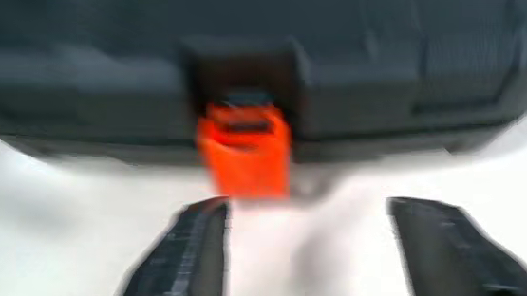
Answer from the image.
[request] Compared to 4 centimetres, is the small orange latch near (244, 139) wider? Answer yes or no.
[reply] no
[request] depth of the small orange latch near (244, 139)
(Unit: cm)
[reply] 11.4 centimetres
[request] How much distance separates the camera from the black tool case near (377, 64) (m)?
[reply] 0.108 metres
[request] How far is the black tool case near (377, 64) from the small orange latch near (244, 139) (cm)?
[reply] 4.5 centimetres
